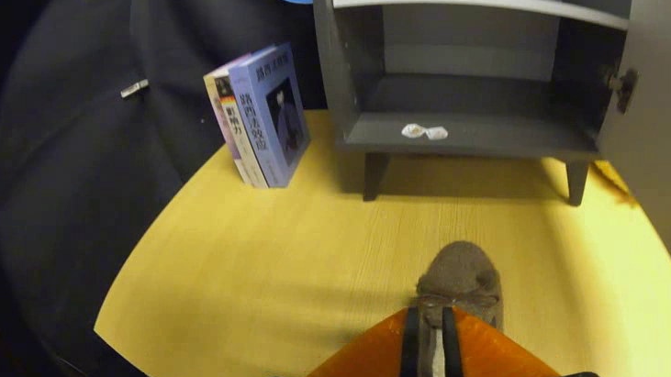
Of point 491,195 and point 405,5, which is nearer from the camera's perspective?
point 491,195

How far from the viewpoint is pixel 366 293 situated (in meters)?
0.317

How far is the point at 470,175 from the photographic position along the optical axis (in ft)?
1.406

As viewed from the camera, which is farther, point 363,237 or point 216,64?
point 216,64

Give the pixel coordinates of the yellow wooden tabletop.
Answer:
(267, 266)

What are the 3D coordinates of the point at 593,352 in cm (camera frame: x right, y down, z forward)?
(23.7, 20.0, 17.3)

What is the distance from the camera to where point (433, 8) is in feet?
1.472

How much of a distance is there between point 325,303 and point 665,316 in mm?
412

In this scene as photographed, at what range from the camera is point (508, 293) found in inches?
10.49

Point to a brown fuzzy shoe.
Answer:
(460, 278)

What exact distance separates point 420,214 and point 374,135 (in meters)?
0.137

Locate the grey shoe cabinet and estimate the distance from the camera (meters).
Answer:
[469, 18], 0.438 meters

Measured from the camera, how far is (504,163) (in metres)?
0.432

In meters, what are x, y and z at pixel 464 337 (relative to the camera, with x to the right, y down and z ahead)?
(0.048, 0.072, 0.102)

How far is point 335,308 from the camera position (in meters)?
0.311

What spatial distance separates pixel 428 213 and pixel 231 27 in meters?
0.693

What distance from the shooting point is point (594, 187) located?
0.343 m

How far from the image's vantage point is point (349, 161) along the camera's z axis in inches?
20.82

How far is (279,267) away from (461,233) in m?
0.239
